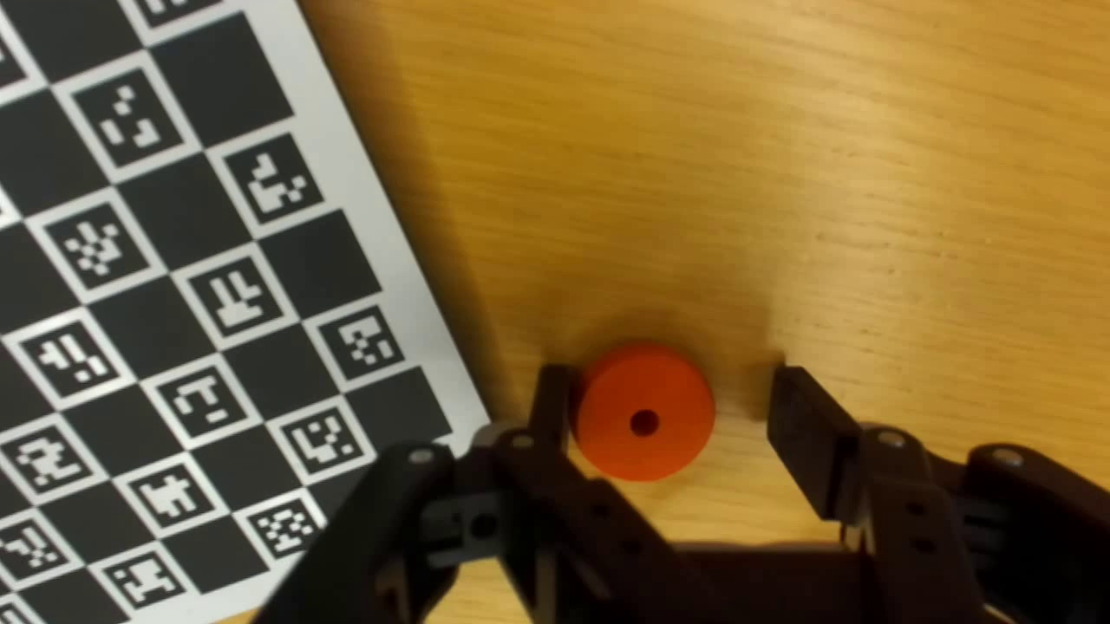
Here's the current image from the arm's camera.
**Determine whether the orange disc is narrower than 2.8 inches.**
Yes.

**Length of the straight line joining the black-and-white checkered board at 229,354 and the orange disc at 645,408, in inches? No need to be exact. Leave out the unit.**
4

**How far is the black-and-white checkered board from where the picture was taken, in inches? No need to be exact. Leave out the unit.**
6

